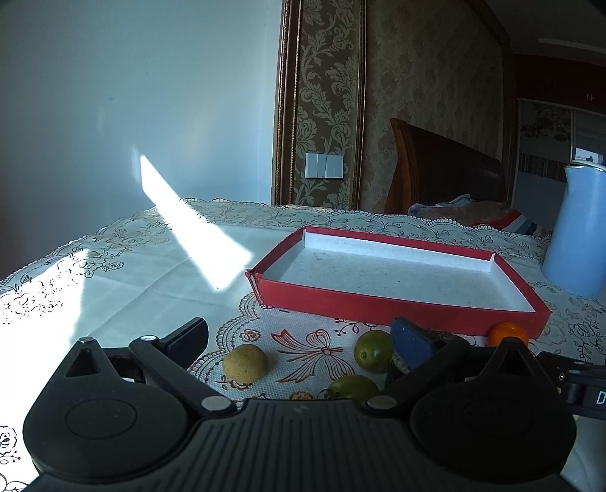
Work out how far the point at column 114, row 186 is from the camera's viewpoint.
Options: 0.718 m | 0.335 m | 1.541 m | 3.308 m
0.718 m
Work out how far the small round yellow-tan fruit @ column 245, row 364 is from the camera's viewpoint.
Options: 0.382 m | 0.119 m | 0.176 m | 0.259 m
0.176 m
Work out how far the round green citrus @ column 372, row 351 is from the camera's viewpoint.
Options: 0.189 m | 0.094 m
0.189 m
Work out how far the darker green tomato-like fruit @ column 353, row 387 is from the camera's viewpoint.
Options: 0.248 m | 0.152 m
0.152 m
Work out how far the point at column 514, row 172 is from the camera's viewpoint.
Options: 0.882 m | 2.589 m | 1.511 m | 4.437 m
2.589 m
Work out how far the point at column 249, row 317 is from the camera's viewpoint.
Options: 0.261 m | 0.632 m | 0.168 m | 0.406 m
0.261 m
